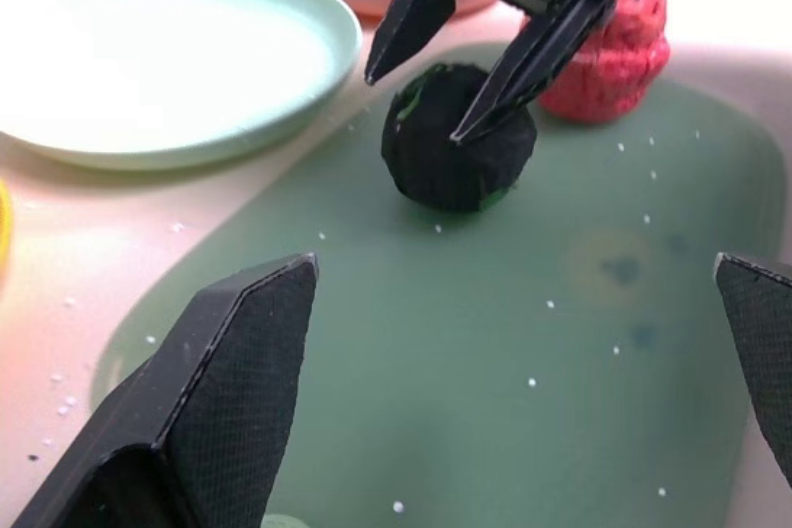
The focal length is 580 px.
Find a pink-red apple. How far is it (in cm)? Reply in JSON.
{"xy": [607, 70], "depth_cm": 26.2}
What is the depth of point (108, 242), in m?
0.229
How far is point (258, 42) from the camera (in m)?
0.337
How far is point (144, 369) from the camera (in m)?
0.064
